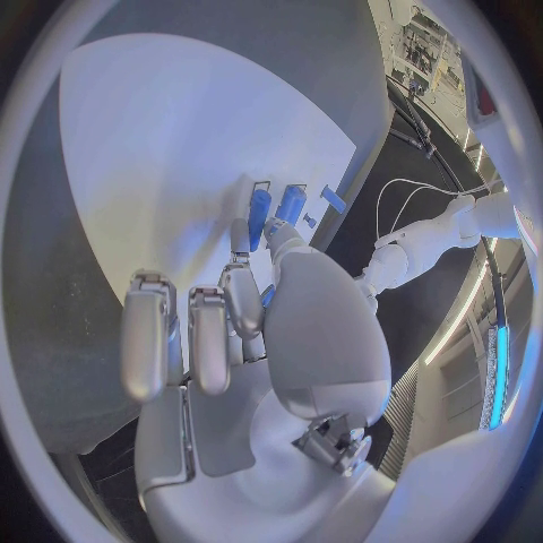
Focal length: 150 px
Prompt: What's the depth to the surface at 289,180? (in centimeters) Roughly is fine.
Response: 16 cm

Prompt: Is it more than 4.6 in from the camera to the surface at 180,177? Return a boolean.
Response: false

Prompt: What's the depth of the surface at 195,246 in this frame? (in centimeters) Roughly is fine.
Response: 12 cm

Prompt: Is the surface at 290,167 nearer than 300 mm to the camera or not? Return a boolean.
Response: true

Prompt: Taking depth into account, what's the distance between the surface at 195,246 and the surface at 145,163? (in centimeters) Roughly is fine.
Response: 7 cm

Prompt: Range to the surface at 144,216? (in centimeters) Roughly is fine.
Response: 7 cm

